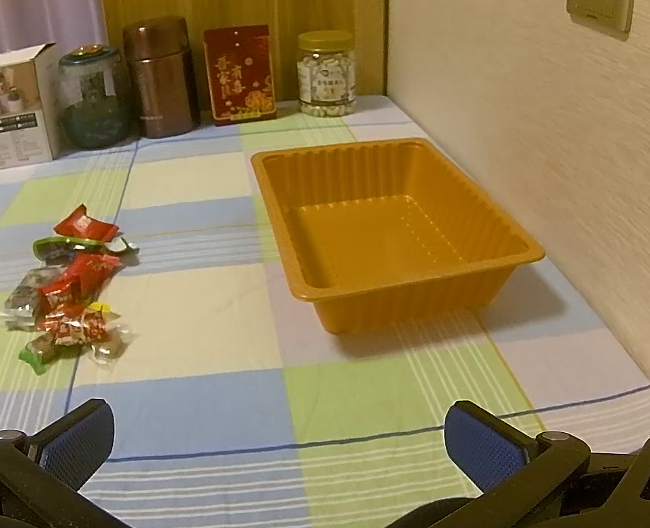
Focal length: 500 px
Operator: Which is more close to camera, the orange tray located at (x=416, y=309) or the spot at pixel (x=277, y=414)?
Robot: spot at pixel (x=277, y=414)
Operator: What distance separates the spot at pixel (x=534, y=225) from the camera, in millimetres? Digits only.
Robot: 533
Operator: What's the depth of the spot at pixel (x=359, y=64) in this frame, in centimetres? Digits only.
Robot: 91.0
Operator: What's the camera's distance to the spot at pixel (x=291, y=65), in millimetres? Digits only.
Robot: 883
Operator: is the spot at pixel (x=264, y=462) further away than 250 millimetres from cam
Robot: yes
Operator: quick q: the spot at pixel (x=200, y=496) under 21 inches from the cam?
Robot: yes
